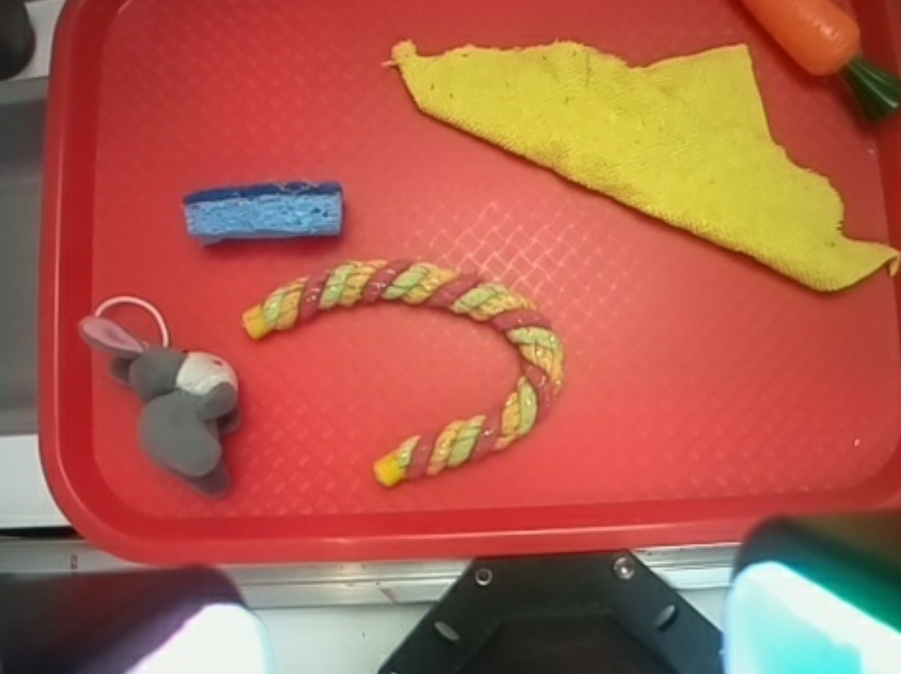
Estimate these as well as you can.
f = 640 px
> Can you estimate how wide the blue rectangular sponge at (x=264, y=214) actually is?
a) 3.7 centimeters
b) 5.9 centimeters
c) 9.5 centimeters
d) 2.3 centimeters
d
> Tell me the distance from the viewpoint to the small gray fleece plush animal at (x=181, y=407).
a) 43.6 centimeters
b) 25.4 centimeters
b
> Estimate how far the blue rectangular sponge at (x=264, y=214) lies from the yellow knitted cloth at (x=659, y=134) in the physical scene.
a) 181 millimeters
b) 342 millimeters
a
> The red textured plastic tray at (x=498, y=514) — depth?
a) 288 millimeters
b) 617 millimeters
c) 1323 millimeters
a
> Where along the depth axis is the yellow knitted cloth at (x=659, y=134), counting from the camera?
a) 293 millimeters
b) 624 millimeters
a
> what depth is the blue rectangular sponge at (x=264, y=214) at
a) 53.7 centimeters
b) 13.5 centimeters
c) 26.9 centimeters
c
